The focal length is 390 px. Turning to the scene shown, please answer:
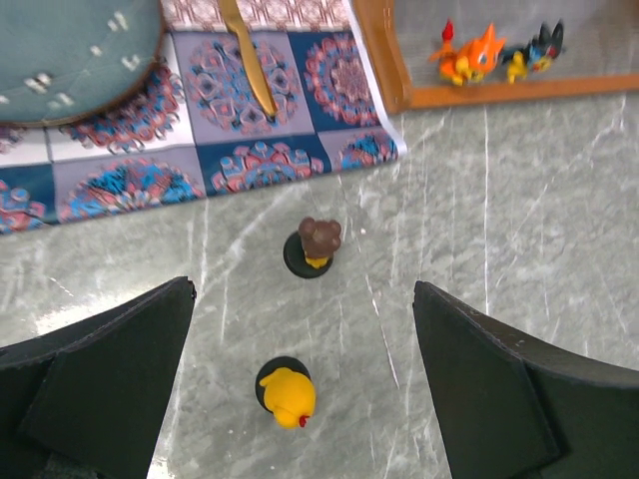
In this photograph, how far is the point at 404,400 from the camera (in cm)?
35.2

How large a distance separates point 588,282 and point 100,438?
1.646ft

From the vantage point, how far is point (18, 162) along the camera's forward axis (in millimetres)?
310

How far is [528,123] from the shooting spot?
0.472 metres

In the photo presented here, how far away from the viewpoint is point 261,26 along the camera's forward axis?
0.399m

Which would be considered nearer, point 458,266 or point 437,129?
point 458,266

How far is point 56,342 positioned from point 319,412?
0.282 m

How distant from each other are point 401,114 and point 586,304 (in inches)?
11.64

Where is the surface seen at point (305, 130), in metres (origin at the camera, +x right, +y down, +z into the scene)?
(-0.013, -0.110, 0.383)

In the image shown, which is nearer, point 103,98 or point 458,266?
point 103,98

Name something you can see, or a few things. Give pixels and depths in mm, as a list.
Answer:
- brown toy [318,242]: 309 mm
- yellow toy [287,394]: 273 mm

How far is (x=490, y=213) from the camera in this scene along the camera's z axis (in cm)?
42.5

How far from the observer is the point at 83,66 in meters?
0.331

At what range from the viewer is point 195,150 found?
0.348 metres

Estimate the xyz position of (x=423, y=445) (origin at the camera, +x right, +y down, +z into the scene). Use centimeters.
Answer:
(9.5, 18.2, 34.7)

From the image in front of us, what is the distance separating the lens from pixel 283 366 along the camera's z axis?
32.7cm

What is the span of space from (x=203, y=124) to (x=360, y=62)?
187 mm

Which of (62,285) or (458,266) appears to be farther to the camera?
(458,266)
